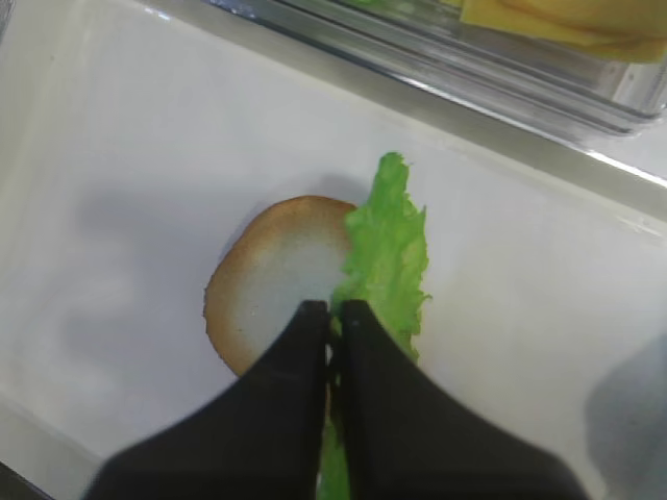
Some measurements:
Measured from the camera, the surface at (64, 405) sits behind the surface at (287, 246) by 49 mm.
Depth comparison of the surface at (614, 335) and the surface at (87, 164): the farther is the surface at (87, 164).
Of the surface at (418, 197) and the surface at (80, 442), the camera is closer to the surface at (418, 197).
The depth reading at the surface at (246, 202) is 250 mm.
